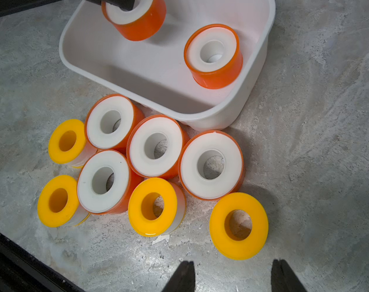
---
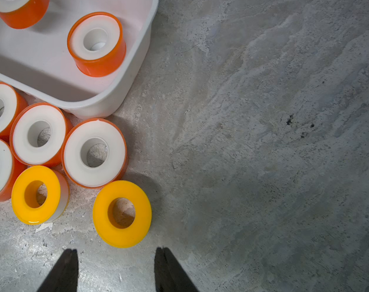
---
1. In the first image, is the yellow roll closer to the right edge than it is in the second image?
Yes.
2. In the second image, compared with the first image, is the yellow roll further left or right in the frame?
Left.
